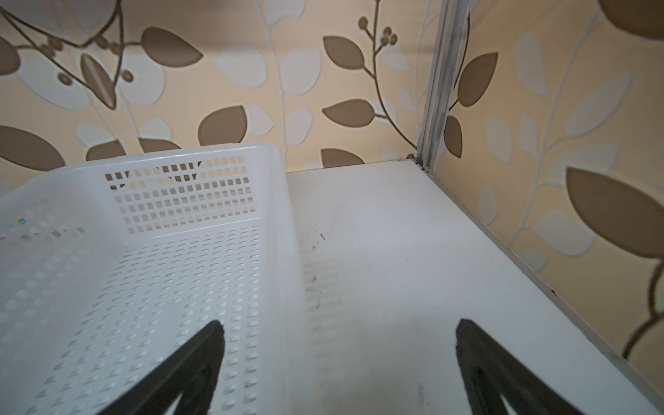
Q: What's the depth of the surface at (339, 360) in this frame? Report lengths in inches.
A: 7.9
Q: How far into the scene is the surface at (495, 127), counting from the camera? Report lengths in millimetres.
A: 374
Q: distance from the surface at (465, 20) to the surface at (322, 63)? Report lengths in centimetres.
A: 25.7
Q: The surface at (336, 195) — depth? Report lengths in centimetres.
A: 40.8
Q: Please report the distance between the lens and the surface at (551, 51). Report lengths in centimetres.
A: 28.1
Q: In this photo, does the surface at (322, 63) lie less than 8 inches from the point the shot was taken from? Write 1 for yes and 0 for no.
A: 0
